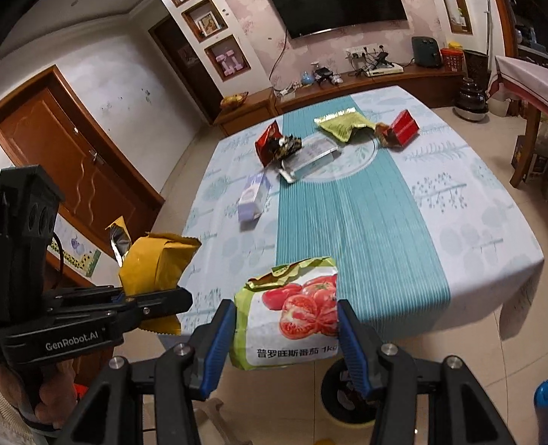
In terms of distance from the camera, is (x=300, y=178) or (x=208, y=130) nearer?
(x=300, y=178)

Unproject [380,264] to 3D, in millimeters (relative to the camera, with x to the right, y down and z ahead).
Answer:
(135, 51, 268)

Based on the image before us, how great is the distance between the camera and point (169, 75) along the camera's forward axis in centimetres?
268.3

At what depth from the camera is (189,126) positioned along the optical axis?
3.06 m

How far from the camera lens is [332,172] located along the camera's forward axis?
41.8cm

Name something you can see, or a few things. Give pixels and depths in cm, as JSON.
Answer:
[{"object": "table", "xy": [473, 225], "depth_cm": 23.3}, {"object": "green pouch", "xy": [341, 125], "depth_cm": 46.7}, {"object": "silver flat box", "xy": [314, 153], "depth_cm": 44.3}, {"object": "small lilac box", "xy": [254, 197], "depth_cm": 40.7}, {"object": "red carton", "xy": [401, 129], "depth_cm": 37.4}, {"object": "tomato bag", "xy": [292, 313], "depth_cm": 10.2}]

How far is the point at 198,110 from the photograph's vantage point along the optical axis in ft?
10.89

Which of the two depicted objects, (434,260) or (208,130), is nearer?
(434,260)

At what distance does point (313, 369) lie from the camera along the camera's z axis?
75.6 centimetres

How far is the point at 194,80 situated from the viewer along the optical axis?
115.93 inches

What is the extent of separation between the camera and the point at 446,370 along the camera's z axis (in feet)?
0.16

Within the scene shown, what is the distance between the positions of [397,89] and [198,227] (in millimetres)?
698

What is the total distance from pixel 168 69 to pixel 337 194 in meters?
3.64

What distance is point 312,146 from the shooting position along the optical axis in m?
0.46

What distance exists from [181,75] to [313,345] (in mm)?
3897

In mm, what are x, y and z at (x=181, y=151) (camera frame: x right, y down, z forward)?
(-1242, -968, 2843)

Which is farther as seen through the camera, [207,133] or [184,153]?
[207,133]

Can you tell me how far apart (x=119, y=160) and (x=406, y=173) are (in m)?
2.35
